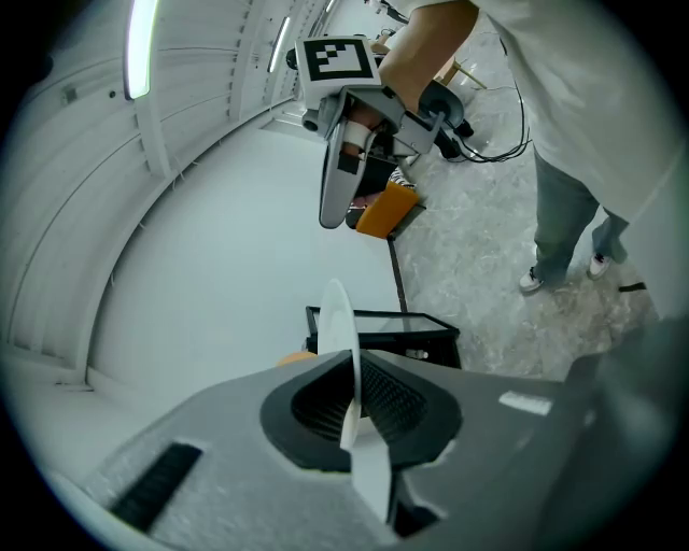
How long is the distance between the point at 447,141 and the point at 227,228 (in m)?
2.12

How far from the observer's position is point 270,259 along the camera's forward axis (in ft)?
4.15

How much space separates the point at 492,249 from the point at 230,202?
225.2 cm

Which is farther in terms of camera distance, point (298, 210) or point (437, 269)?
point (298, 210)

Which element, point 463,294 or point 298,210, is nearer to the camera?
point 463,294

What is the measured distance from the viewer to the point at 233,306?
997 mm

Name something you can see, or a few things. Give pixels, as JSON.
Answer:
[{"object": "plate", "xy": [339, 321]}]

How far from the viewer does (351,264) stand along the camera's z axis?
1.57 m

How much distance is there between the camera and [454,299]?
43.15 inches

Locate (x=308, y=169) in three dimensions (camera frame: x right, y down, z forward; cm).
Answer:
(-54.2, -149.2, 205.4)

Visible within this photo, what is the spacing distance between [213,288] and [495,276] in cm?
193.0

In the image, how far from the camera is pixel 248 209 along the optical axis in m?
1.40

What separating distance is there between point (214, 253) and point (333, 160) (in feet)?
4.68

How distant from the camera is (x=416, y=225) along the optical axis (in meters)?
1.60

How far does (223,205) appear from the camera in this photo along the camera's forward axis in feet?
4.29

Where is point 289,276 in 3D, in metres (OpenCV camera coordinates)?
(-0.462, 0.017, 1.266)

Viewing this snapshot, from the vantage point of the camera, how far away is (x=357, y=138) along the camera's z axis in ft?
0.38
